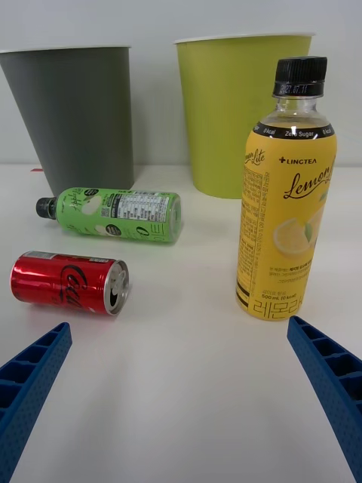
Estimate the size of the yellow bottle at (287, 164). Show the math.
Real size ≈ 20.5 cm
Opposite edges: (257, 317), (309, 56)
Apparent size = sqrt((309 - 257)^2 + (317 - 56)^2) = 266 px
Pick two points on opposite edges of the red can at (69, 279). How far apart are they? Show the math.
Real size ≈ 4.9 cm
Opposite edges: (66, 307), (73, 255)
Apparent size = sqrt((73 - 66)^2 + (307 - 255)^2) = 52 px
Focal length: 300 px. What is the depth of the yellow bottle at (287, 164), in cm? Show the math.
Depth = focal length * real size / apparent size = 300 * 20.5 / 266 = 23.1 cm
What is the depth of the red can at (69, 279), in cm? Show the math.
Depth = focal length * real size / apparent size = 300 * 4.9 / 52 = 28.3 cm
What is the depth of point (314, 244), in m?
0.237
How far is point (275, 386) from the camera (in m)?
0.222
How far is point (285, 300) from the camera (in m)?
0.257
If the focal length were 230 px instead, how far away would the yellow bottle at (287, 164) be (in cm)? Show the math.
Depth = focal length * real size / apparent size = 230 * 20.5 / 266 = 17.7 cm
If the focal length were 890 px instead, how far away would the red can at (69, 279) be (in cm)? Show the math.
Depth = focal length * real size / apparent size = 890 * 4.9 / 52 = 83.9 cm
